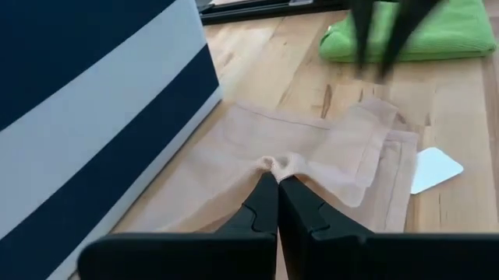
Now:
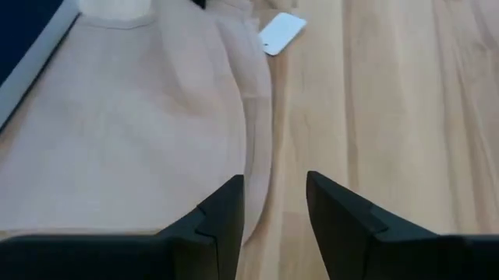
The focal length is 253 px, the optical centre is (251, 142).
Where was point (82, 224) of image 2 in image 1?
out of view
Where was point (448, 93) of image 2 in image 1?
out of view
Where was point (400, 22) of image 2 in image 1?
out of view
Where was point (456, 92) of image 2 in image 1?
out of view
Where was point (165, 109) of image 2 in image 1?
hidden
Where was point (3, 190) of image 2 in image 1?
hidden
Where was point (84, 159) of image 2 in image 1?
hidden
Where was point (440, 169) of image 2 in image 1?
out of view
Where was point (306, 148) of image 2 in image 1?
out of view
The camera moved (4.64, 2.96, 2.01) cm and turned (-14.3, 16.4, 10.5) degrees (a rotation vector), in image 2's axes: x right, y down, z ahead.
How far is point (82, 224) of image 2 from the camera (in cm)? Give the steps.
In image 1: out of view, so can't triangulate
Depth ~ 19.2 cm
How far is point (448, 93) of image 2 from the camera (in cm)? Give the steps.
In image 1: out of view, so can't triangulate
Depth ~ 19.3 cm
